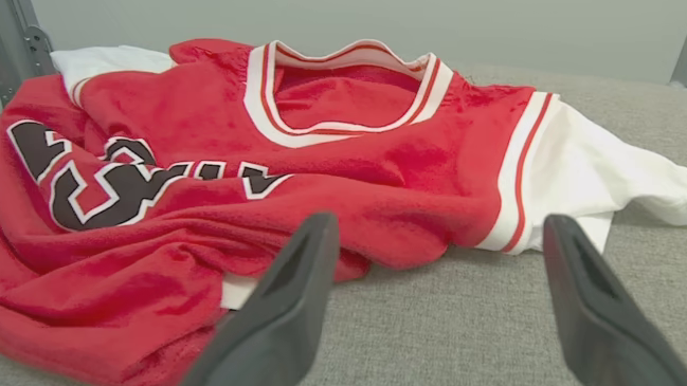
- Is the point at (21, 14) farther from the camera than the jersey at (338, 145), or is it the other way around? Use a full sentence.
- Of the point at (21, 14) and the jersey at (338, 145), the one with the larger depth is the point at (21, 14).
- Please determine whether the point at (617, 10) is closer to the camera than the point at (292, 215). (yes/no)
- no
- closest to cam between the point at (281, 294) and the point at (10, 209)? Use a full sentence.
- Of the point at (281, 294) and the point at (10, 209), nearest the camera position is the point at (281, 294).
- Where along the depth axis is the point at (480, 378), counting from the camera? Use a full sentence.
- From where the picture was taken, the point at (480, 378) is about 7.0 in away.
